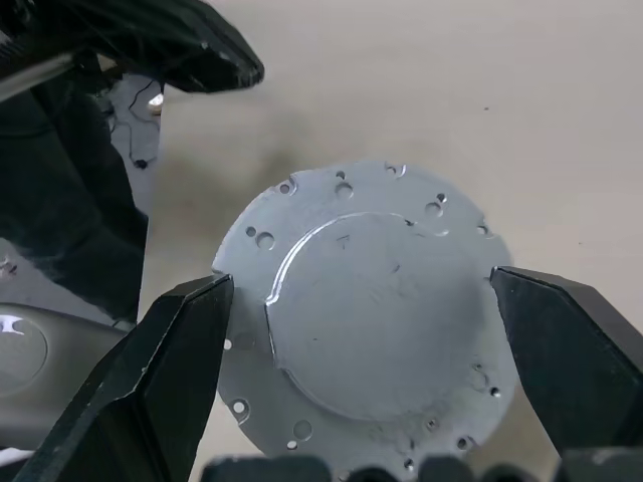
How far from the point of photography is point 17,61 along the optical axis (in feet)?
0.450

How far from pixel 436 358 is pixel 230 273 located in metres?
0.056

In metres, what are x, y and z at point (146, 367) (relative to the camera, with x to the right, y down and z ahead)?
(-0.026, 0.020, 0.061)

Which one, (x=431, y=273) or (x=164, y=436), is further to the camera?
(x=431, y=273)

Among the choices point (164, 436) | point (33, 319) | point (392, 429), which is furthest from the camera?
point (33, 319)

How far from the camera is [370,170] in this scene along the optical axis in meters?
0.107

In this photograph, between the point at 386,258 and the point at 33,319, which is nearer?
the point at 386,258

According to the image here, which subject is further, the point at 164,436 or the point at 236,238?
the point at 236,238

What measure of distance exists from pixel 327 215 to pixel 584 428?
0.225ft

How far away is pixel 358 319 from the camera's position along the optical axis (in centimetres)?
9.8

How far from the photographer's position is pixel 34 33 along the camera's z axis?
0.139 metres

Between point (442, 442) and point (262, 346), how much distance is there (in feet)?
0.158

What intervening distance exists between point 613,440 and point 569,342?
1.6cm

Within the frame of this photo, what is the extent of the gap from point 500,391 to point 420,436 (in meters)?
0.024

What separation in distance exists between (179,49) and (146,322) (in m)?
0.104

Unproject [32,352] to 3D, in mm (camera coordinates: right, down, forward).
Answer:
(-218, 87, 302)

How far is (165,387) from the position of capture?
0.208ft

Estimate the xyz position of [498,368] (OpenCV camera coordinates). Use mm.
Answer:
(46, 32, 100)

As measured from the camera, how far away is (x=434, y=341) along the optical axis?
99mm

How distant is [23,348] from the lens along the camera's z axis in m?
0.301

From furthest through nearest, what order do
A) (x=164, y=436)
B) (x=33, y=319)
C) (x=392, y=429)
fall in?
(x=33, y=319)
(x=392, y=429)
(x=164, y=436)

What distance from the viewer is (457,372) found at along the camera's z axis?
3.86 inches

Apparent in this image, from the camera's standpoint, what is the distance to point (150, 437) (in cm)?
6.0
